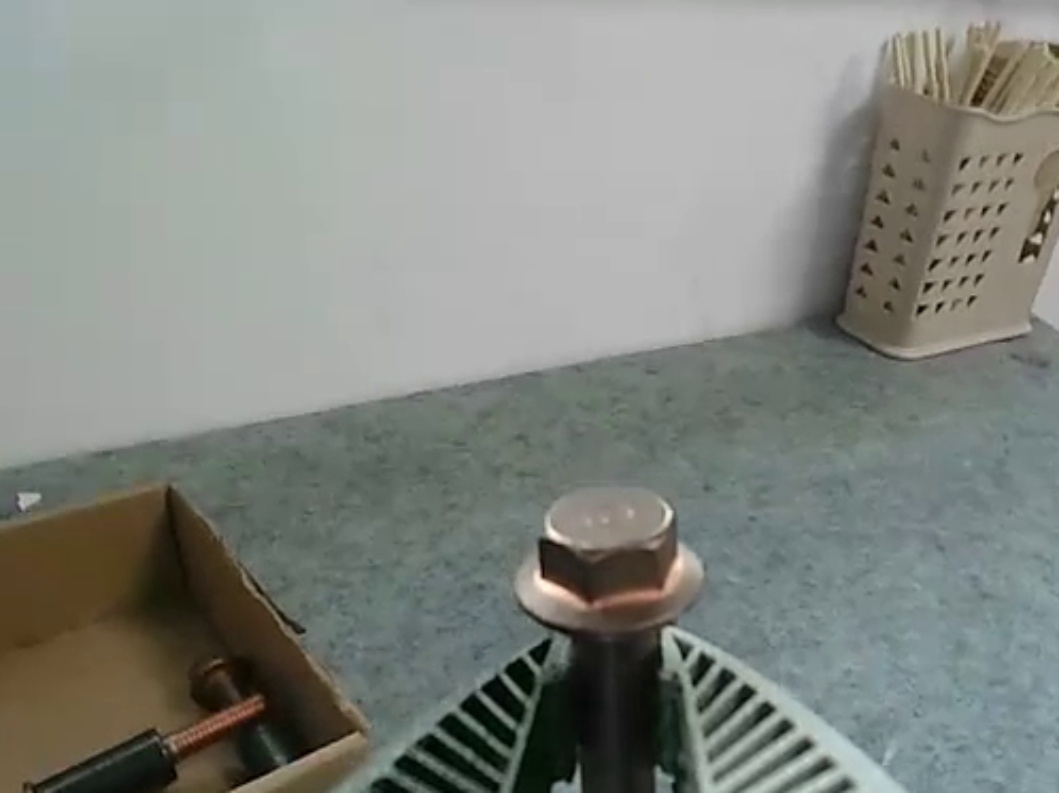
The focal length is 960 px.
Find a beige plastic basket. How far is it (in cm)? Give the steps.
Pixel: (972, 186)
Edge pixels: (946, 352), (990, 116)
Apparent span = √((990 − 946)² + (352 − 116)²) = 240 px
Real span ≈ 16.0 cm
Depth = focal length × real span ÷ apparent span = 960 × 16.0 ÷ 240 = 64.0 cm
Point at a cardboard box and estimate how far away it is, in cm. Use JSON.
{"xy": [94, 604], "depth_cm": 33.9}
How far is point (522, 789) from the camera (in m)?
0.10
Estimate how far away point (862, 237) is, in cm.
66.6
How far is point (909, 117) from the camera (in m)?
0.61
